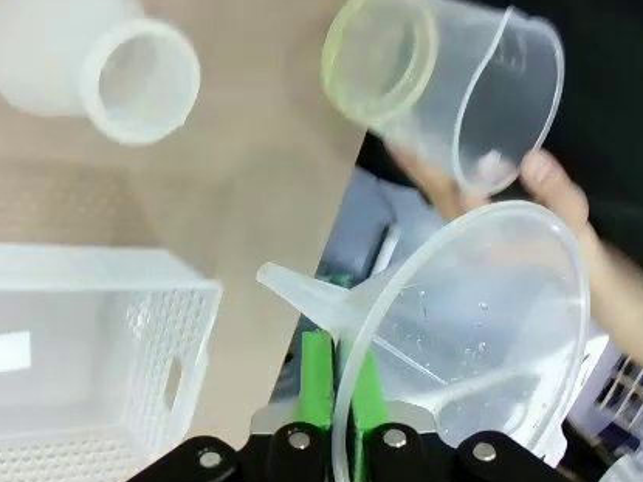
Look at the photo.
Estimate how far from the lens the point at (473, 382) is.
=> About 7.3 in
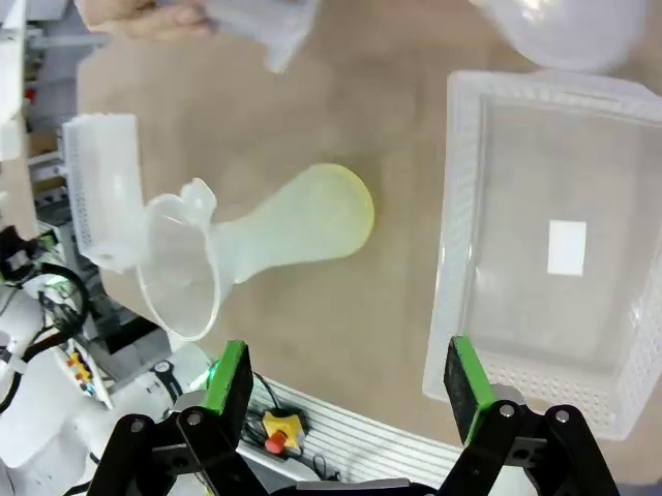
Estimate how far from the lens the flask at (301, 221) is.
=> About 12.4 in
